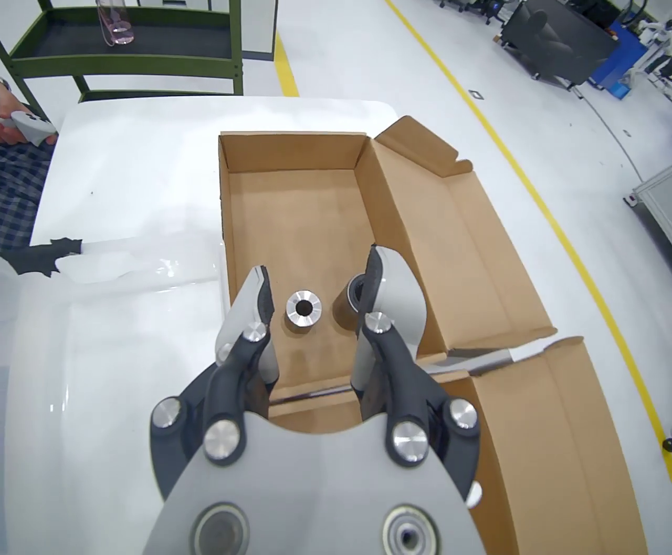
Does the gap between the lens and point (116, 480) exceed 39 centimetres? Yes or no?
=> no
